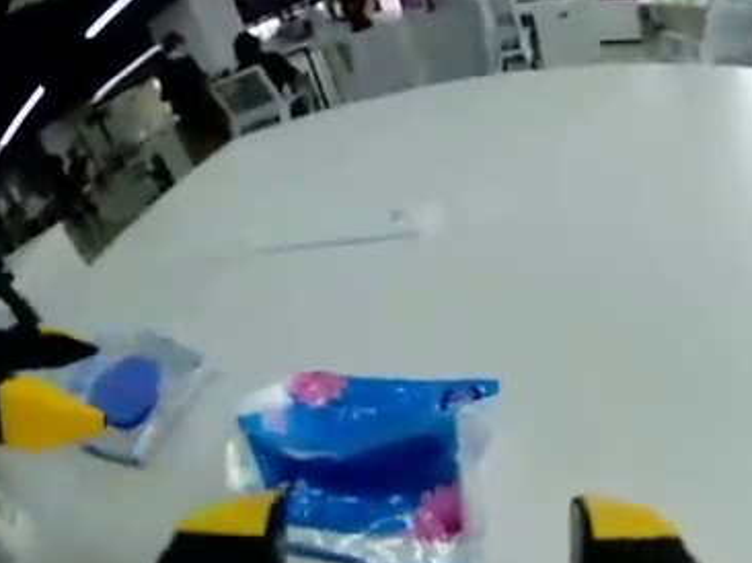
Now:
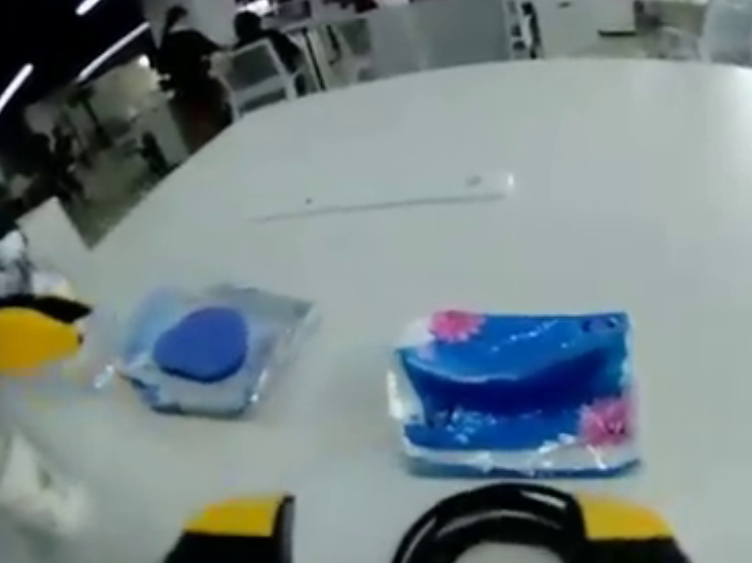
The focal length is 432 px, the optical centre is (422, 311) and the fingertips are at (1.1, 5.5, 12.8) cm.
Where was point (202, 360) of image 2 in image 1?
[116, 407]
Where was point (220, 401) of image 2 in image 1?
[125, 448]
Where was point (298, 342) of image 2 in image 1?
[190, 395]
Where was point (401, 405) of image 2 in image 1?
[239, 474]
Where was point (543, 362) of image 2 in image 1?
[372, 443]
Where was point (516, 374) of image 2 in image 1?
[340, 455]
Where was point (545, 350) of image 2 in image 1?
[388, 426]
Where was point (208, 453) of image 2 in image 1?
[112, 494]
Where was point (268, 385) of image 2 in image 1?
[156, 437]
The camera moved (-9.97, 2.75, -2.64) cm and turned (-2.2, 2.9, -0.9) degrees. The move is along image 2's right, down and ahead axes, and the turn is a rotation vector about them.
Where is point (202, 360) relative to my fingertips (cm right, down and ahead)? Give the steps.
Same point in image 1: (116, 407)
Lens distortion: too large to triangulate
Estimated depth ≈ 31.4 cm
Right of the camera ≈ -17.7 cm
Down from the camera ≈ 4.0 cm
Offset = (right, down, depth) − fingertips = (-17.7, 4.0, 31.4) − (1.1, 5.5, 12.8) = (-18.8, -1.5, 18.6) cm
Between the fingers? no
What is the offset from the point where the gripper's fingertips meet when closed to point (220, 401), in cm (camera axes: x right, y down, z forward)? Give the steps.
Same point in image 1: (125, 448)
Lens distortion: too large to triangulate
Estimated depth ≈ 28.2 cm
Right of the camera ≈ -14.5 cm
Down from the camera ≈ 6.5 cm
Offset = (right, down, depth) − fingertips = (-14.5, 6.5, 28.2) − (1.1, 5.5, 12.8) = (-15.6, 1.0, 15.4) cm
Between the fingers? no
